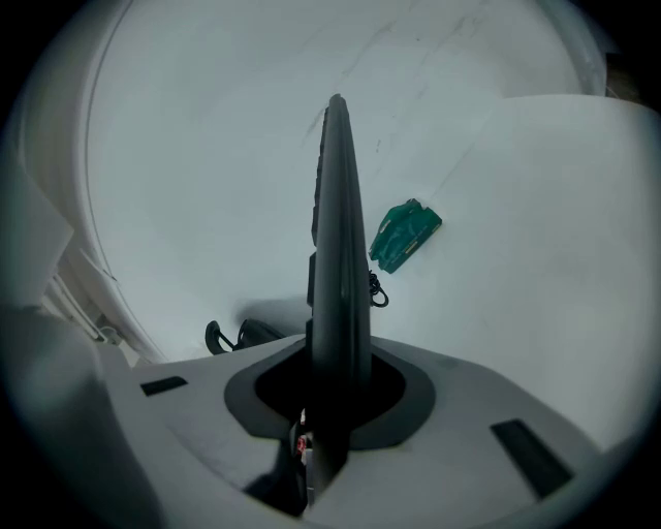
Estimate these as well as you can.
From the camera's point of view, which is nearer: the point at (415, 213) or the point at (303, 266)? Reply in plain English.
The point at (415, 213) is in front.
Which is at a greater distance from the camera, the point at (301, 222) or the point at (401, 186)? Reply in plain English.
The point at (301, 222) is more distant.
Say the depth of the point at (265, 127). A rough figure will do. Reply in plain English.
Around 247 millimeters.
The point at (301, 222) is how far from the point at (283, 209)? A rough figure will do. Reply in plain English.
Looks like 53 millimeters.
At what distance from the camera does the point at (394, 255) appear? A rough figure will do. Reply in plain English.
Looks like 312 millimeters.
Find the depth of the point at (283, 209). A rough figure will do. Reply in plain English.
Depth: 351 millimeters.
